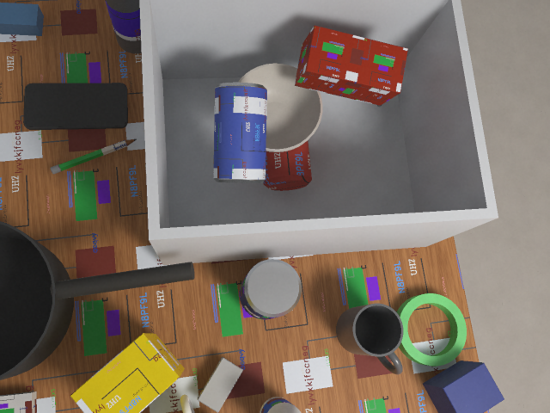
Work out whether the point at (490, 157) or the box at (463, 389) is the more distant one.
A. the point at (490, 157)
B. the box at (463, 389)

A.

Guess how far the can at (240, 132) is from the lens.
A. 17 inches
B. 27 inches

B.

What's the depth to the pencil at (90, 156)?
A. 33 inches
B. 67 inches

A.

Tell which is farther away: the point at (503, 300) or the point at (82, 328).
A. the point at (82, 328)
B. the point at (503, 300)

B.

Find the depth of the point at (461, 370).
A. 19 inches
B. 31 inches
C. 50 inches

B.

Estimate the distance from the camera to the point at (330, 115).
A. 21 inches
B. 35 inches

B.

